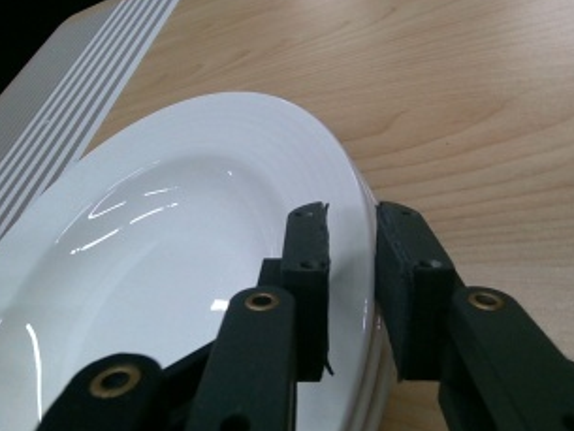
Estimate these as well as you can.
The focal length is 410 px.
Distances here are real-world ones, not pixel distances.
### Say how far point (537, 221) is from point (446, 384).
About 10.1 cm

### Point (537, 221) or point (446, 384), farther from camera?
Point (537, 221)

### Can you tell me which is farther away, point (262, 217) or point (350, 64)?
Point (350, 64)

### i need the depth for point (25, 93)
About 54.7 cm

